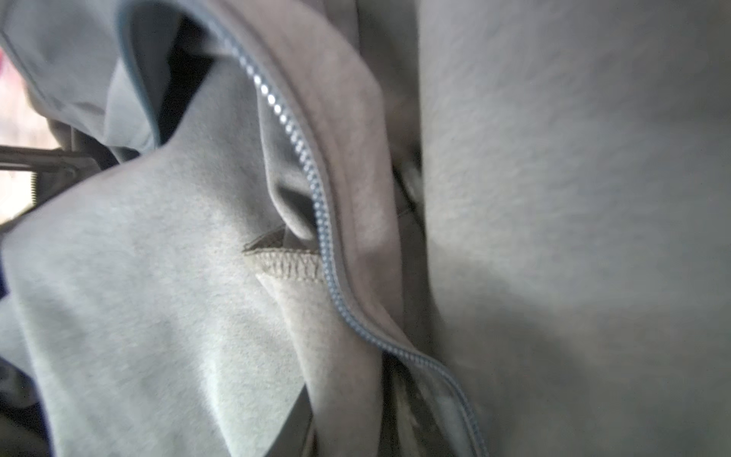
With depth held fixed, what translation aligns the gripper with the zipper teeth at (326, 243)? No need to be exact. Answer in a sentence.
Answer:
Move 1cm left and 5cm up.
